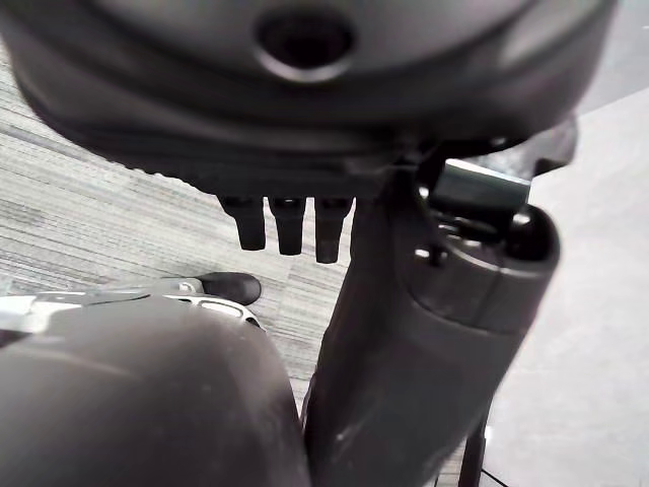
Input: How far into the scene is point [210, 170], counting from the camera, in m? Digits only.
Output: 0.062
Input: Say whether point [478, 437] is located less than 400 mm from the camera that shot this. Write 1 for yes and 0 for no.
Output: 0
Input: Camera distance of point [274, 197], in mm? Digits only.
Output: 71
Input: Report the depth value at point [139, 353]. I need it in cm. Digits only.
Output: 8.3
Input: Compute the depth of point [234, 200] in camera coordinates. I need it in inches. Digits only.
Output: 4.4
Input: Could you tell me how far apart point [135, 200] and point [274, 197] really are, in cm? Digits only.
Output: 59.3
